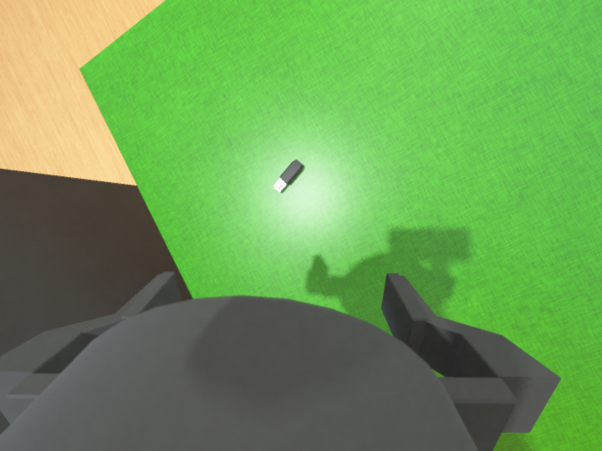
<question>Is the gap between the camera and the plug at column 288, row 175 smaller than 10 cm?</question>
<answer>No</answer>
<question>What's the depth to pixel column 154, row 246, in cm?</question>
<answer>75.2</answer>
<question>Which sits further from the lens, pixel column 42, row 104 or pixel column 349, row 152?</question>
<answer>pixel column 42, row 104</answer>
